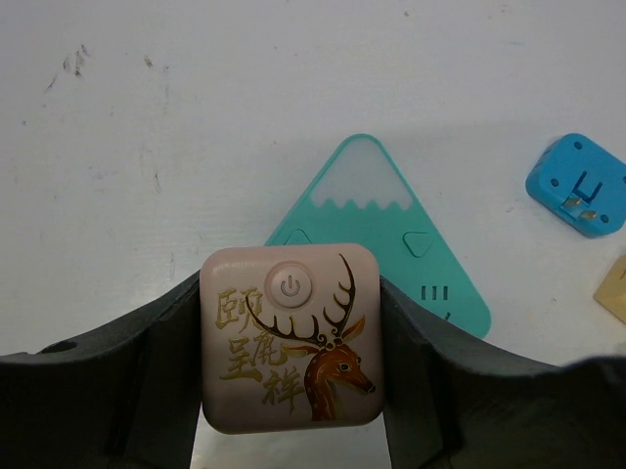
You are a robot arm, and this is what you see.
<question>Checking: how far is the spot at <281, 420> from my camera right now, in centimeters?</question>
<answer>Around 11 centimeters.</answer>
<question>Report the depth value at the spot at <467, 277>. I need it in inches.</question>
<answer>Around 8 inches.</answer>
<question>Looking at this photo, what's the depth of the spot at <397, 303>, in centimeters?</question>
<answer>Around 11 centimeters.</answer>
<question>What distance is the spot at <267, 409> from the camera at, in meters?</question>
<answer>Around 0.11 meters.</answer>
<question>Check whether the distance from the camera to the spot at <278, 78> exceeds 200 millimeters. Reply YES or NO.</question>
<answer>YES.</answer>
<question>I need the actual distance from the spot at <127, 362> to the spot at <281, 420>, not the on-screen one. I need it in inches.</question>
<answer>Around 2 inches.</answer>
